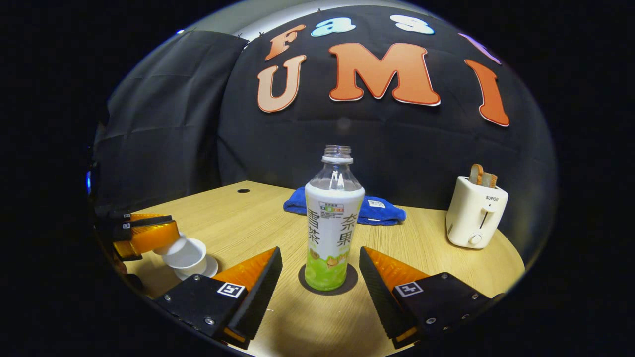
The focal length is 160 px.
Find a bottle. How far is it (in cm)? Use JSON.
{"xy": [333, 223], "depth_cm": 12.7}
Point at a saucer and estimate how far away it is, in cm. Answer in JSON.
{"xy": [211, 270], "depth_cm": 16.4}
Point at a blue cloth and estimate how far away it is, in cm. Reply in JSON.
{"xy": [379, 210], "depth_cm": 38.2}
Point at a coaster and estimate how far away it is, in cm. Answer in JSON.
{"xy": [352, 282], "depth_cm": 18.4}
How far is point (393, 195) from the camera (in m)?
0.464
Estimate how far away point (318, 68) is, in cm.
45.6
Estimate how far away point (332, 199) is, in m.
0.121
